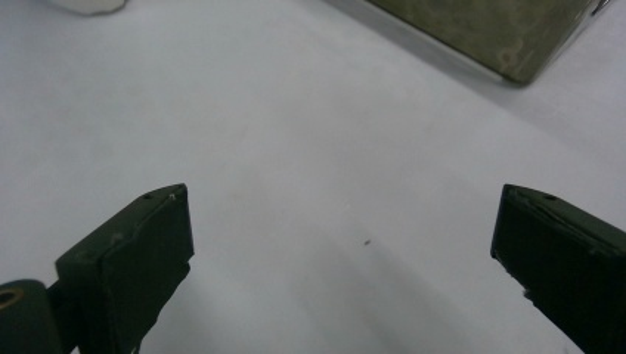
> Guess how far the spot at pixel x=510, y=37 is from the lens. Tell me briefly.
Roughly 17.1 centimeters.
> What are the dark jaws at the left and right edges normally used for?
They are used for gripping and holding objects.
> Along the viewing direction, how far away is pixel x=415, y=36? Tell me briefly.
Around 21.3 centimeters.
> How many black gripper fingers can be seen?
Two
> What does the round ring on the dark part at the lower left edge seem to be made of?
It seems to be made of brass or a similar metal.
